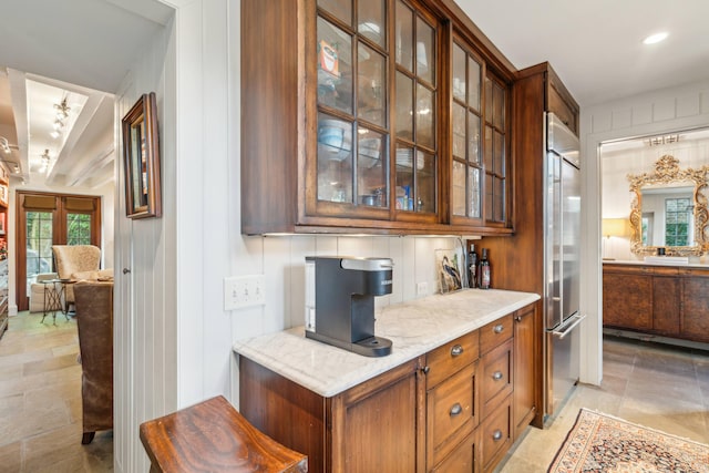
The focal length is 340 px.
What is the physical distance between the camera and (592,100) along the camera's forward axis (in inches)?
118

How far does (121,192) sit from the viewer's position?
183 centimetres

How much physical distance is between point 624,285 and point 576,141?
2437 millimetres

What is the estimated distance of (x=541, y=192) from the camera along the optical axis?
91.9 inches

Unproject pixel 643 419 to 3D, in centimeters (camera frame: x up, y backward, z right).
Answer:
(-132, -243, 208)

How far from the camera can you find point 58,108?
9.40 feet

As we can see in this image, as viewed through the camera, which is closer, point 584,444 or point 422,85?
point 422,85

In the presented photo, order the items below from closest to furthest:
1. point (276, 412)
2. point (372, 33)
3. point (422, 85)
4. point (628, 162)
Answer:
point (276, 412) < point (372, 33) < point (422, 85) < point (628, 162)

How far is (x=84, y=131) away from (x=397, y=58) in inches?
133

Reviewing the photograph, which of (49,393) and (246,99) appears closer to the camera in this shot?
(246,99)

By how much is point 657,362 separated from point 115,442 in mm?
4777

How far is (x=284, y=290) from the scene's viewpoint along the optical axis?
1.46 metres

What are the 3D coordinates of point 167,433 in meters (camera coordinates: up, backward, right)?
(-0.53, -0.92, -0.51)

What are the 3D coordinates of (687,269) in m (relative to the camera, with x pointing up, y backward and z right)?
(-0.37, -3.73, 3.68)

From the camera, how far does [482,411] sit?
1.68 meters

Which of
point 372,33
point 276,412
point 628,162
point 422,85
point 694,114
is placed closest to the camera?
point 276,412

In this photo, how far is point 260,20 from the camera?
1238 millimetres

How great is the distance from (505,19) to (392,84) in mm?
1013

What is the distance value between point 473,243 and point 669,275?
289 cm

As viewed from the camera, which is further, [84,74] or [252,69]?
[84,74]

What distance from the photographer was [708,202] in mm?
3928

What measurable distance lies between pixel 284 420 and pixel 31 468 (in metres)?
2.07

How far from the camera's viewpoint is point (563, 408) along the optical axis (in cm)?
263
